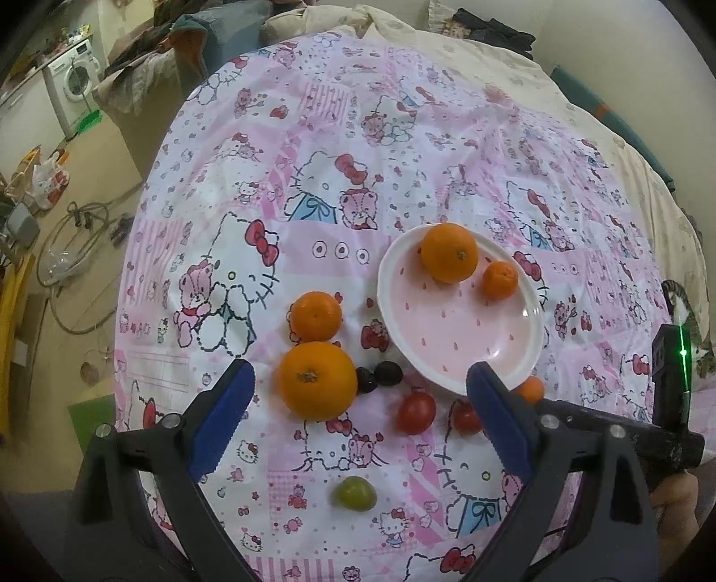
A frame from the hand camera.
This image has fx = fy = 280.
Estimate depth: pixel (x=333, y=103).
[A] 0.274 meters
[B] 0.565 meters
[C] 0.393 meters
C
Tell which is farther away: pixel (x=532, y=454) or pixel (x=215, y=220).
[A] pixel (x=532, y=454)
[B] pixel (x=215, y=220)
B
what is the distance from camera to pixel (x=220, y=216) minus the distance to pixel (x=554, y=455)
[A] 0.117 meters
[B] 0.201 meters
B
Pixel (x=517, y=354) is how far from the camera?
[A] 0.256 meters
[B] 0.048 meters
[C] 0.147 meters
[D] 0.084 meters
A
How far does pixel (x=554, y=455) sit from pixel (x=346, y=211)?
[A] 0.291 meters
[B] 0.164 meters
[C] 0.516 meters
A
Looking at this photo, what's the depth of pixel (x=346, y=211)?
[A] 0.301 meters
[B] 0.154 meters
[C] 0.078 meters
A
